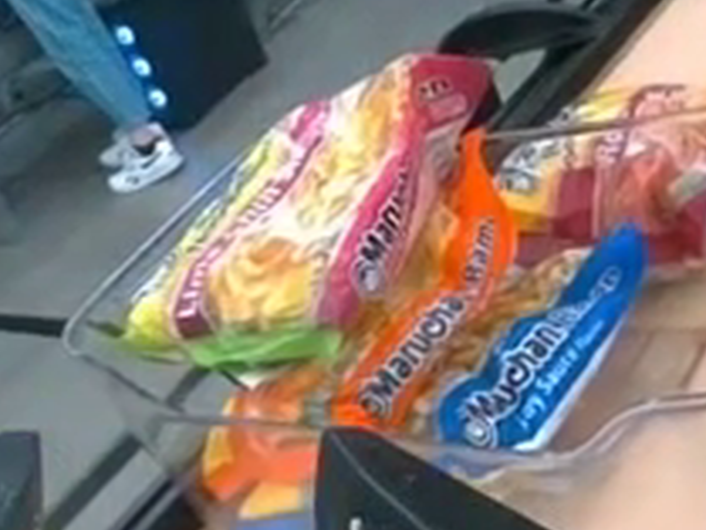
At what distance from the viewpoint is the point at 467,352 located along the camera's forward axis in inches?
14.71

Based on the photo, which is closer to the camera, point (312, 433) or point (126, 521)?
point (312, 433)

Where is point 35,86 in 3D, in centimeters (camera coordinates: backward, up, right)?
(-376.2, 63.9, -112.1)

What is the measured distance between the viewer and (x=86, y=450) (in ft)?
7.403

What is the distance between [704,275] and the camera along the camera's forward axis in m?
0.464

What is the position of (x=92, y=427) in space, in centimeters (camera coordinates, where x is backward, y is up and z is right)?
(-232.8, -35.5, -56.6)

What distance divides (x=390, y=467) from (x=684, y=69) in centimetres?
55.9

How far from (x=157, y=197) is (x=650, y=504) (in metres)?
3.071

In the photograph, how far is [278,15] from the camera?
429.5 cm

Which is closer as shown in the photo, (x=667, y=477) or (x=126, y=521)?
(x=667, y=477)

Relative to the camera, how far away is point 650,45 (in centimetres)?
66.6

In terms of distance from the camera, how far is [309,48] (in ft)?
12.486

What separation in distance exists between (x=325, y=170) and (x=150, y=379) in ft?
0.317

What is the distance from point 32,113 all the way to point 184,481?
3.742 metres

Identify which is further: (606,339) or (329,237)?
(606,339)

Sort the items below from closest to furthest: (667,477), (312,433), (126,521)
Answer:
(312,433) → (667,477) → (126,521)

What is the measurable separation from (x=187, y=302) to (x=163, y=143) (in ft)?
10.387

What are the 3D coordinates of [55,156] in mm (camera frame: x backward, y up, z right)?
(-4115, 421, -1146)

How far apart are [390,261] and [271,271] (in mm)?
37

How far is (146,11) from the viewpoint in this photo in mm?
3632

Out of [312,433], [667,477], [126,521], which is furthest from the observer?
[126,521]

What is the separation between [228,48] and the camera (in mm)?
3804

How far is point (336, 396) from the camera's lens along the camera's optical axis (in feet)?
1.141
